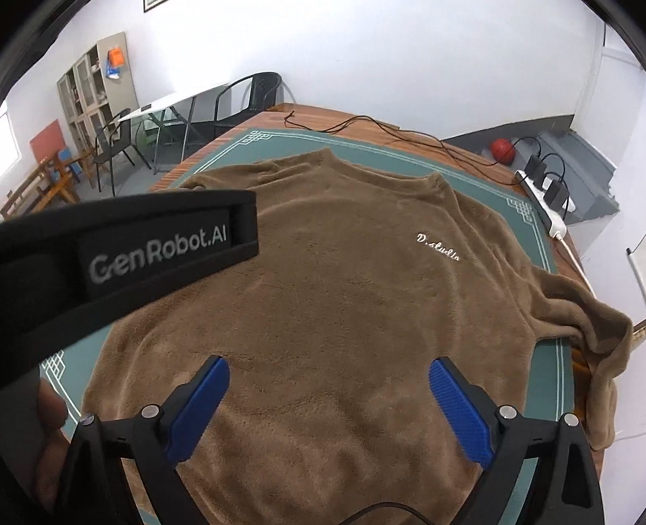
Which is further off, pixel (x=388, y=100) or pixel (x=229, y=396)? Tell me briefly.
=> My answer is pixel (x=388, y=100).
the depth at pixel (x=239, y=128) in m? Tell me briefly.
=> 0.65 m, roughly.
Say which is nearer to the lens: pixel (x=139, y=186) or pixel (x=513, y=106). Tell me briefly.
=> Pixel (x=513, y=106), it seems.
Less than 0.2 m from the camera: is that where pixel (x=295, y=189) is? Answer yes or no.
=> No.
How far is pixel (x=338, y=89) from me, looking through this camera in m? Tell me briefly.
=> Approximately 1.64 m.
